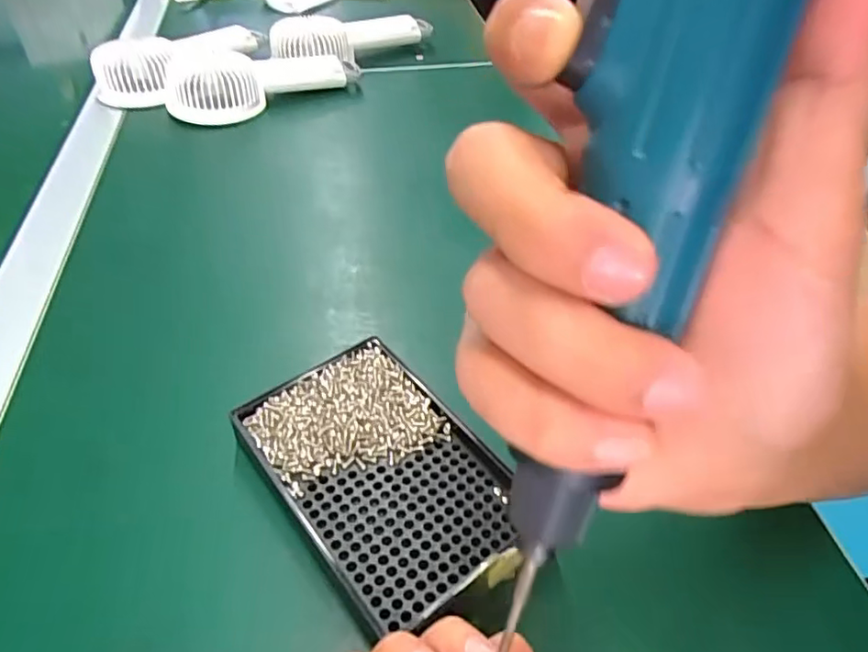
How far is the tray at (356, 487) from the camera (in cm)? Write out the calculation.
Opposite edges: (326, 360), (498, 626)
Actual span ≈ 15.0 cm
Span in the image = √((498 − 326)² + (626 − 360)²) = 317 px
Focal length ≈ 600 px
Distance = focal length × actual span / span in the image = 600 × 15.0 / 317 = 28.4 cm
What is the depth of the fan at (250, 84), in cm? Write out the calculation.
Opposite edges: (164, 82), (354, 82)
Actual span ≈ 18.6 cm
Span in the image = 354 − 164 = 190 px
Distance = focal length × actual span / span in the image = 600 × 18.6 / 190 = 58.7 cm
